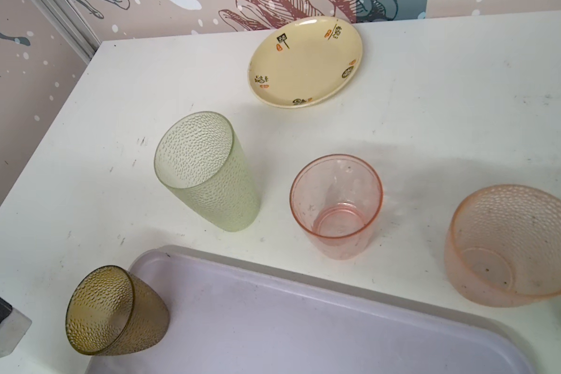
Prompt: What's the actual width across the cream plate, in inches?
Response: 5.9 inches

